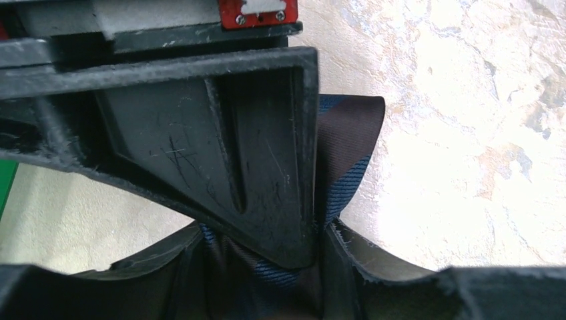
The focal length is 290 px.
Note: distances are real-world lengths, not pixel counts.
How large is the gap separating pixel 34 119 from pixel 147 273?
0.047m

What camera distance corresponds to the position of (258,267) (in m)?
0.126

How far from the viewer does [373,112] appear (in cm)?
14.9

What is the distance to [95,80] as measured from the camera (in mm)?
60

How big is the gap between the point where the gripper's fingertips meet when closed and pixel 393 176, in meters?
0.071

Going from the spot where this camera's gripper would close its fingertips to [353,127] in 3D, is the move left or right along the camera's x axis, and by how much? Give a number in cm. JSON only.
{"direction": "right", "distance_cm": 4.0}

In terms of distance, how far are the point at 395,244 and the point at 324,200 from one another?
0.057 metres

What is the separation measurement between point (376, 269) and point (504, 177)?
0.140 metres

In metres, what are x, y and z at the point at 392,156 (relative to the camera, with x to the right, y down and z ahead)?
(0.061, -0.003, 0.166)

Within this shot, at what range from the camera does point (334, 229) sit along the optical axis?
0.105 metres

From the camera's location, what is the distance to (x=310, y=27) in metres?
0.183

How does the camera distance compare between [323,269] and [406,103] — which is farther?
[406,103]

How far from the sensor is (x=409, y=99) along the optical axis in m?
0.172

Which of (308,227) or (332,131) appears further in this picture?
(332,131)

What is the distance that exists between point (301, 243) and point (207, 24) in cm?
8.3

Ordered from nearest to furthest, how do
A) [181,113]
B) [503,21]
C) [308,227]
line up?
[181,113]
[308,227]
[503,21]

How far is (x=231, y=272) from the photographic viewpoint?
5.08 inches

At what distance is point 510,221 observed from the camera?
0.157 metres

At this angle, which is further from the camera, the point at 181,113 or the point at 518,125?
the point at 518,125

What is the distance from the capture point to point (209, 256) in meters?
0.106

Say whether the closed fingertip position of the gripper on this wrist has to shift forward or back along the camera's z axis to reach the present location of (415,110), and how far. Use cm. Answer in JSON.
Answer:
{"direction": "forward", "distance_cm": 2.2}

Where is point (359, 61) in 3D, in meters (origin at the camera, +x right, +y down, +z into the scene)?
(0.045, -0.062, 0.178)

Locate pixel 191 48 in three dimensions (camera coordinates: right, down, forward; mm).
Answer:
(-22, -26, 67)

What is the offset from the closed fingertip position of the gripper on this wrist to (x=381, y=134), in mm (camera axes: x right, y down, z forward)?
(63, -40, 20)

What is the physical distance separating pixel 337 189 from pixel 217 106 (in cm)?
7.6

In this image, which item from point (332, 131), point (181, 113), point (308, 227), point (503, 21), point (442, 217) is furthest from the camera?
point (503, 21)
